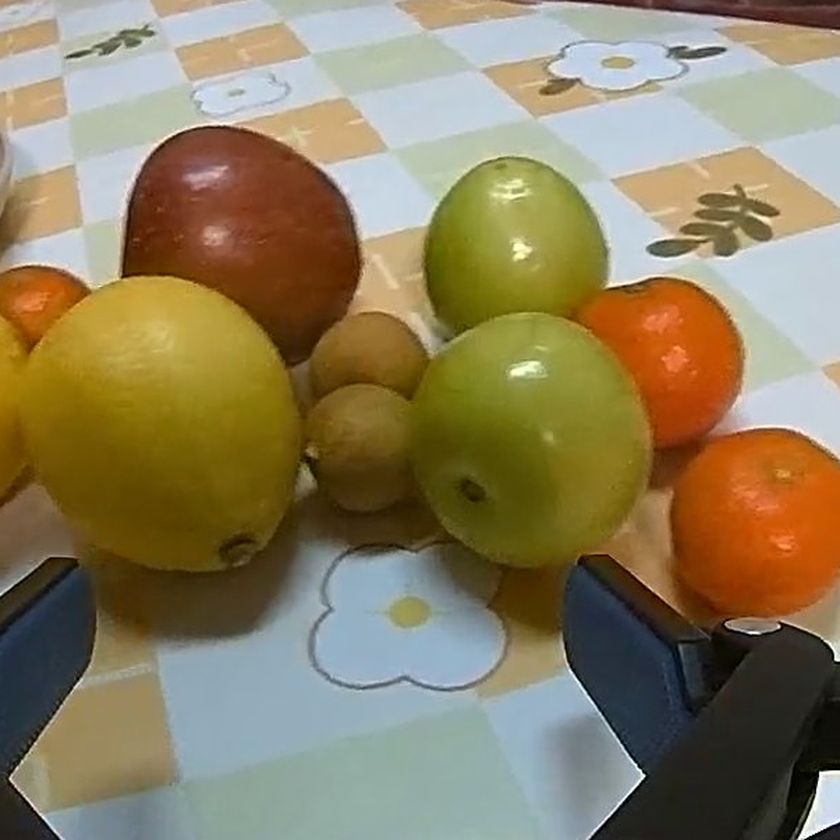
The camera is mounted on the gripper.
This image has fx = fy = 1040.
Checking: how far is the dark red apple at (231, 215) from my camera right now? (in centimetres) 23.8 centimetres
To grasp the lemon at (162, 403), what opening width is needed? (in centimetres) 5.6 centimetres
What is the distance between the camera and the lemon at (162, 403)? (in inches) 7.7 inches
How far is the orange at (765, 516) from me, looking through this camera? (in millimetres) 173 millimetres
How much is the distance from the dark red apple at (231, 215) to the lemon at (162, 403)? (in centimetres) 5.9 centimetres
